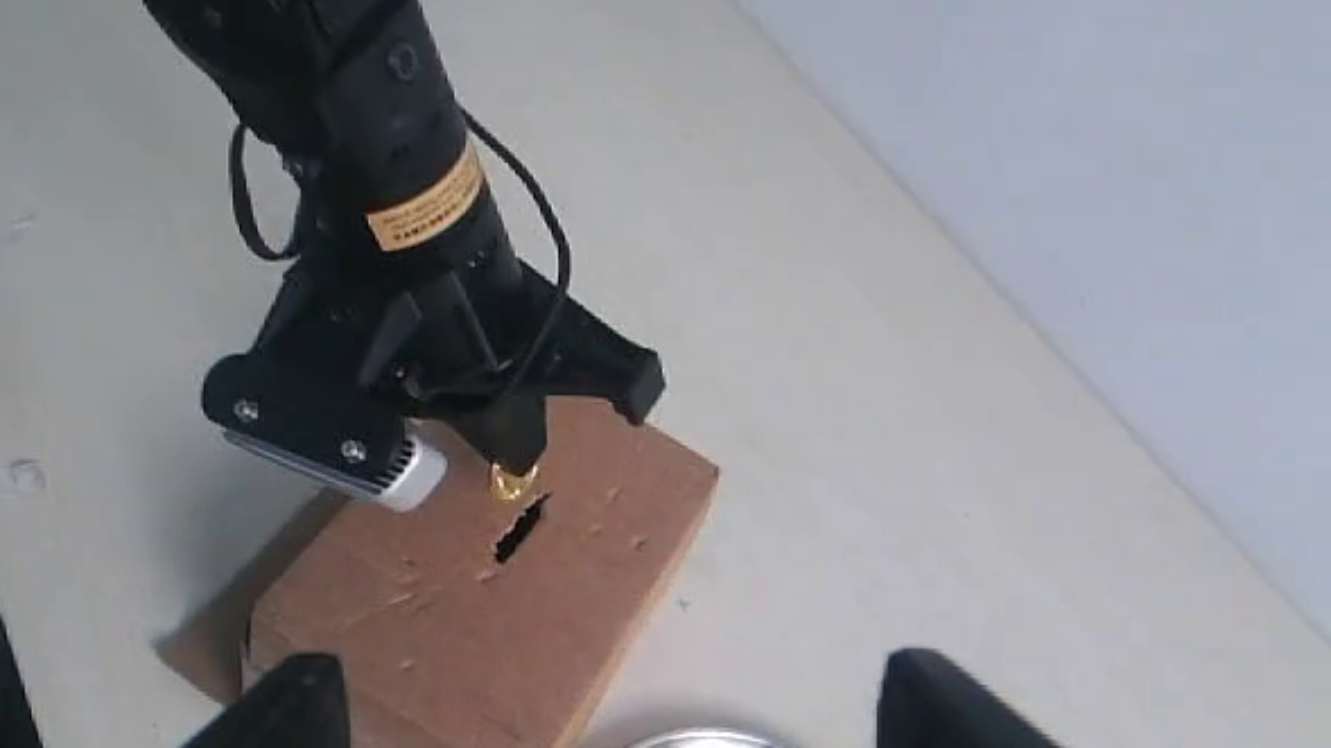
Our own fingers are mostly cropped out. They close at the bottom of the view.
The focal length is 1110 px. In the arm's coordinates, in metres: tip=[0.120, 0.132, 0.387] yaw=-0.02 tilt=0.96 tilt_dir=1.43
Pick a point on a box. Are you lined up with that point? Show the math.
Box: at (480, 615)
Where the gripper would land if lowered straight down: below the image
Gap right in the image ≈ 0.014 m
Gap up in the image ≈ 0.158 m
Image right, in the arm's axes = (cos(yaw), sin(yaw)) = (cos(-0.02), sin(-0.02)) = (1.000, -0.020)
Image up, in the arm's axes = (-sin(yaw), cos(yaw)) = (0.020, 1.000)
Move = gap right × image right + gap up × image up = 0.014 × (1.000, -0.020) + 0.158 × (0.020, 1.000) = (0.017, 0.158) m
New position = tip + move = (0.120, 0.132) + (0.017, 0.158) = (0.137, 0.290) m
Length of the move = √(0.017² + 0.158²) = 0.159 m
Lined up (within 0.02 m)? 0.159 ≥ 0.02, so no
